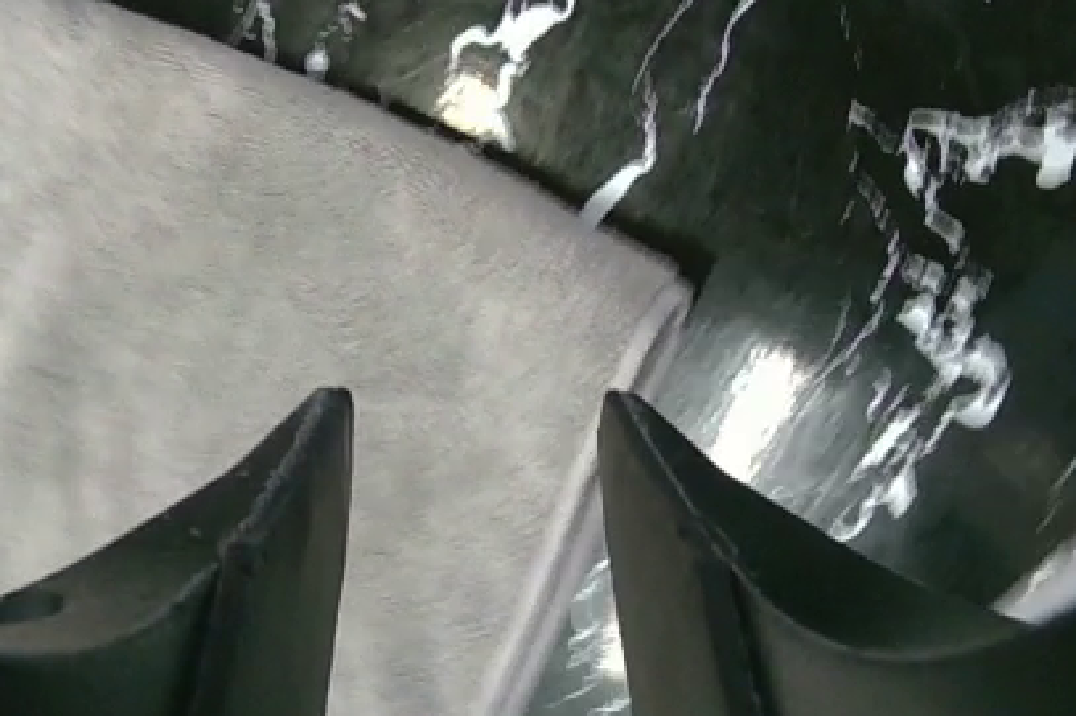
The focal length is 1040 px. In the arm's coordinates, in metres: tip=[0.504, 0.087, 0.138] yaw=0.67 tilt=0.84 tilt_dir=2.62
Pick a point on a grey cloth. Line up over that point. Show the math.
Grey cloth: at (48, 244)
Going straight down, the gripper lands at: (663, 303)
Gap right in the picture ≈ -0.205 m
Gap up in the picture ≈ 0.010 m
Picture right, in the arm's axes = (cos(yaw), sin(yaw)) = (cos(0.67), sin(0.67)) = (0.784, 0.621)
Picture up, in the arm's axes = (-sin(yaw), cos(yaw)) = (-0.621, 0.784)
Move = gap right × picture right + gap up × picture up = -0.205 × (0.784, 0.621) + 0.010 × (-0.621, 0.784) = (-0.167, -0.119) m
Goal = tip + move = (0.504, 0.087) + (-0.167, -0.119) = (0.337, -0.032) m
Distance to move = √((-0.167)² + (-0.119)²) = 0.205 m
Lined up already (within 0.02 m)? 0.205 ≥ 0.02, so no
